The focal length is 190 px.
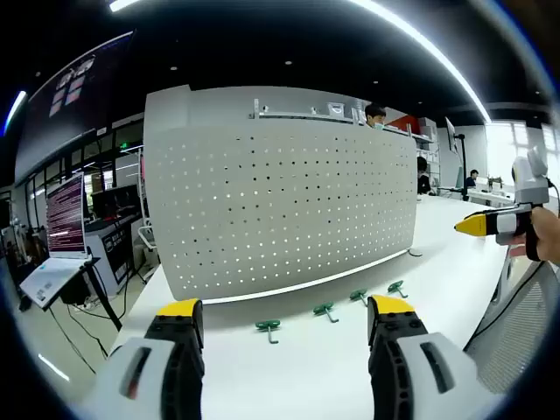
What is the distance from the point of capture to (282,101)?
8.836 feet

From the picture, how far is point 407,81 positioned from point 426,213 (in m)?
3.016

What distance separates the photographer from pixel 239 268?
0.360m

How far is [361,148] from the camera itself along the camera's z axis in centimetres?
38.6

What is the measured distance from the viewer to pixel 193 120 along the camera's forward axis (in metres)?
2.363

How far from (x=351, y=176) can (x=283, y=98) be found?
2968mm

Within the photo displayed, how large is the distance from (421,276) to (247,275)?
0.434 m

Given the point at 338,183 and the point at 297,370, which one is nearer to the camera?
the point at 297,370

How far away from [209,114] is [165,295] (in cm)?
283.7

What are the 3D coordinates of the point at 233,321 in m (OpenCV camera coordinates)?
(-0.098, 0.209, 0.306)

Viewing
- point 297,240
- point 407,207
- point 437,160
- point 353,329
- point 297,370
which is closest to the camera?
point 297,370

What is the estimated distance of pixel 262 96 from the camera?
2597 millimetres

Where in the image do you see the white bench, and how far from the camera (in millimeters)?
(437, 254), 444 millimeters

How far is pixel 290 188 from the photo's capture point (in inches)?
14.09

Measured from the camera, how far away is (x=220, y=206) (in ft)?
1.072

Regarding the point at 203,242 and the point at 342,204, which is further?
the point at 342,204

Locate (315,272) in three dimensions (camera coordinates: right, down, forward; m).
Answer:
(0.074, 0.137, 0.414)

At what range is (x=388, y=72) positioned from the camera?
6.603ft
